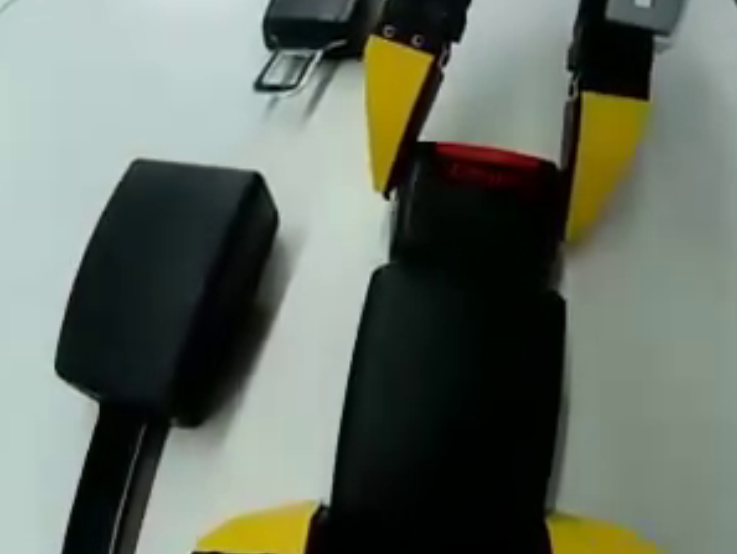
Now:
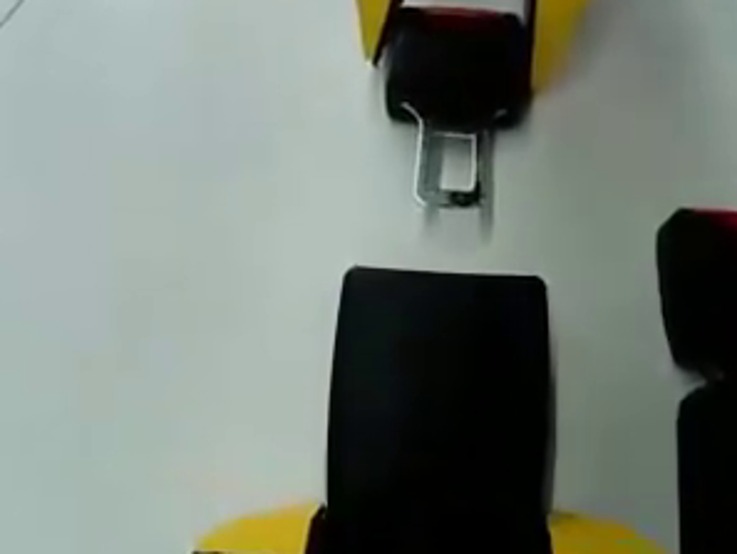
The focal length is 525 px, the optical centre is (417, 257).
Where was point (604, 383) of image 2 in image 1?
[338, 284]
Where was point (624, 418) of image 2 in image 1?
[348, 317]
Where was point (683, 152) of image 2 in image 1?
[498, 118]
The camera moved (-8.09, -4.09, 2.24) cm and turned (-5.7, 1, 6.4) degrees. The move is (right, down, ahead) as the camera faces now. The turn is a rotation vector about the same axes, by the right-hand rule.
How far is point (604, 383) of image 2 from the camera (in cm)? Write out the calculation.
Match in image 1: (338, 284)
Lens distortion: too large to triangulate
Depth ≈ 14.1 cm
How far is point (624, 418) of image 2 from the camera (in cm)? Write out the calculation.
Match in image 1: (348, 317)
Lens distortion: too large to triangulate
Depth ≈ 13.6 cm
